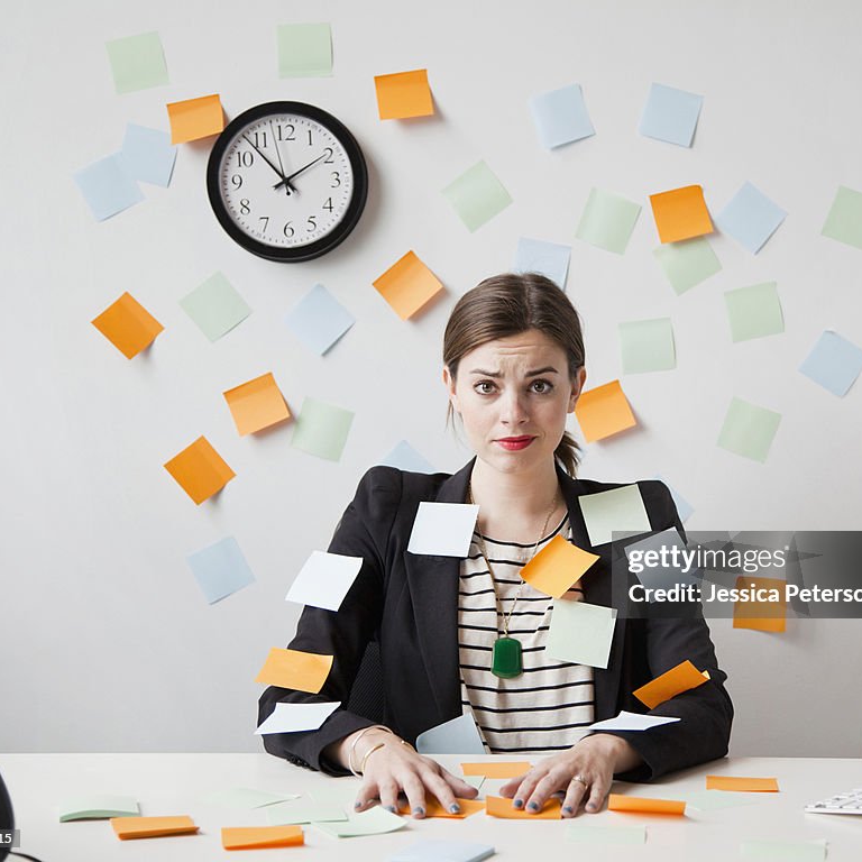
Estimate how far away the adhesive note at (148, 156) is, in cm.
205.9
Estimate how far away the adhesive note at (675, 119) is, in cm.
199.9
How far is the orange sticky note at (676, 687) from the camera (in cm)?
144.0
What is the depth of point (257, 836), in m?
0.976
